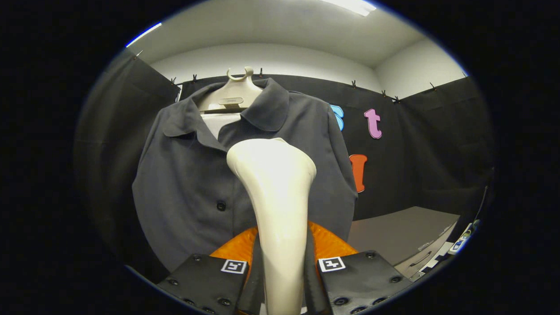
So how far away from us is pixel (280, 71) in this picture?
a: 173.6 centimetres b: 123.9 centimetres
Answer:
a: 173.6 centimetres
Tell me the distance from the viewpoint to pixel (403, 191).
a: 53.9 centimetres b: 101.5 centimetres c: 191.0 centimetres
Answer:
b: 101.5 centimetres
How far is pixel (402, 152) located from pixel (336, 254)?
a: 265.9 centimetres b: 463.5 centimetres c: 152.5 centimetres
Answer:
c: 152.5 centimetres
